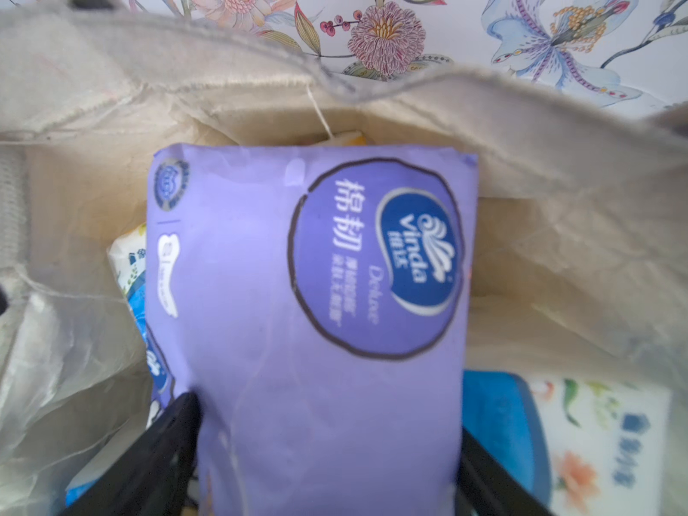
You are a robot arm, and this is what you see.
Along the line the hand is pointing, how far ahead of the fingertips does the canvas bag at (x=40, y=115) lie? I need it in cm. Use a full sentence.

The forward distance from the fingertips along the approach axis to the canvas bag is 3.5 cm.

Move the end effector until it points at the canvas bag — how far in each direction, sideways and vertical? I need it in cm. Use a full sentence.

The lateral and vertical move bringing the gripper in line with the canvas bag is 8.4 cm to the left and 8.2 cm up.

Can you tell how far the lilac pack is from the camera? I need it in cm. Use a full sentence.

Relative to the camera, the lilac pack sits at a depth of 7.1 cm.

